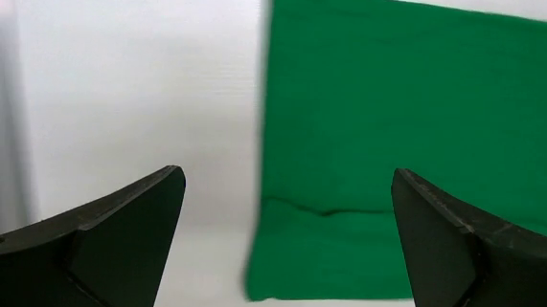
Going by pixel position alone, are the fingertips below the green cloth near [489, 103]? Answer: Yes.
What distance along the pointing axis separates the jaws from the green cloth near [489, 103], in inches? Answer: 7.3 in ahead.
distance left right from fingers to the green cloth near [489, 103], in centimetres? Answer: My estimate is 19.8 cm to the right.
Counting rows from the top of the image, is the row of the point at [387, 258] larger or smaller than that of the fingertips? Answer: The row number is larger for the point at [387, 258].
